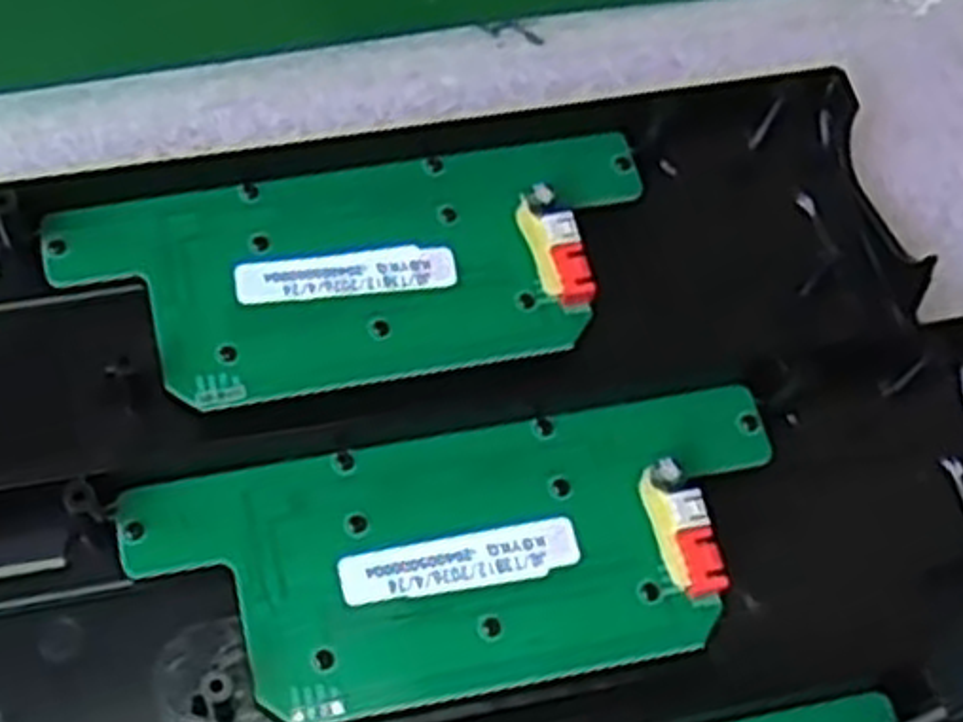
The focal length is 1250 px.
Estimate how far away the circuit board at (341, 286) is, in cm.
28.2
